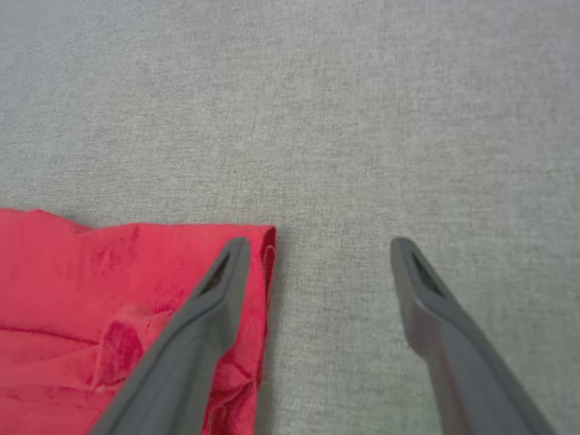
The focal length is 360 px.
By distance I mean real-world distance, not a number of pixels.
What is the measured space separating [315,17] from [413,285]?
189 mm

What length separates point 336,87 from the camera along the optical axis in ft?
0.623

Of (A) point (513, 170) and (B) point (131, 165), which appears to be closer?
(A) point (513, 170)

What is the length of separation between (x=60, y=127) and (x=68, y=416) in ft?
0.585

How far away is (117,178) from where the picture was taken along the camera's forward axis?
21.2cm

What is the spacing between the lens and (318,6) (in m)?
0.219

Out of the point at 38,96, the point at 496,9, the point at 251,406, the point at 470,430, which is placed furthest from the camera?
the point at 38,96

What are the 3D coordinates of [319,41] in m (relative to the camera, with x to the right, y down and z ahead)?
(0.017, -0.101, 0.206)

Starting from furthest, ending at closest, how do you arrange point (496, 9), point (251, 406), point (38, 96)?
point (38, 96) > point (496, 9) > point (251, 406)

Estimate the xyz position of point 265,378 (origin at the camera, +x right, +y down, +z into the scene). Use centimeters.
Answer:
(-1.1, 6.9, 15.2)

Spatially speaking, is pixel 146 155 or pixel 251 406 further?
pixel 146 155

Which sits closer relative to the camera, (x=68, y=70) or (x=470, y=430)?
(x=470, y=430)

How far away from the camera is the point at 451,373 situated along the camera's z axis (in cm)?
6.8

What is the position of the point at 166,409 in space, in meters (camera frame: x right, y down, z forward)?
(-0.022, 0.033, 0.062)

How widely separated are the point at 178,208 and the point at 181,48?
117 millimetres

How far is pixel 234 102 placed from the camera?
0.677 feet

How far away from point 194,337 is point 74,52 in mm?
293

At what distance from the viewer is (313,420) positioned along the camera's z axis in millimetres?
141

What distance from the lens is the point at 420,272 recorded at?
9.1 centimetres

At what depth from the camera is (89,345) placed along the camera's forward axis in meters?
0.168

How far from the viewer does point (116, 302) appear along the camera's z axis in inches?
6.66

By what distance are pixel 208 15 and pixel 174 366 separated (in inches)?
9.64
